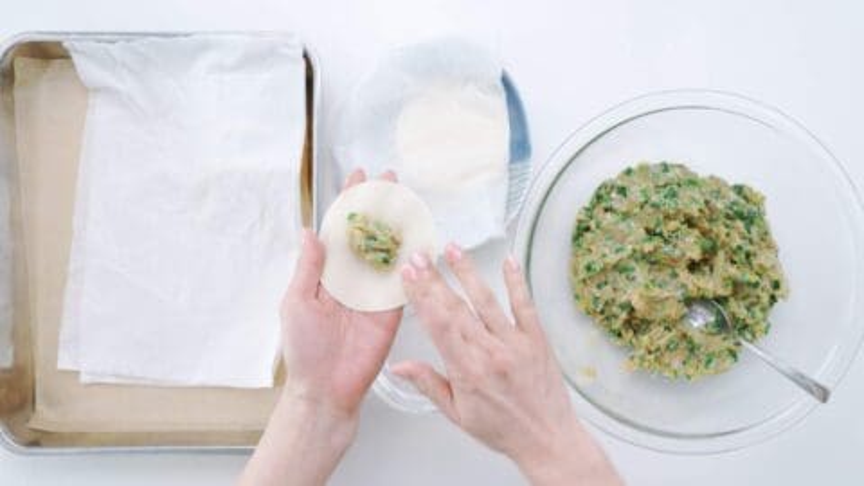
(1) Would you mind estimating how wide the damp paper towel at 184,209 is (cm)?
Solution: 17.1
(2) Give me the longest visible dimension of the damp paper towel at 184,209. Answer in cm.
Solution: 26.5
(3) Determine the physical width of the dumpling wrapper held in hand at 359,270. Answer in cm.
Solution: 9.6
(4) Verify: width of the green filling mixture at 675,265 > 10 cm? Reply YES or NO.
Solution: YES
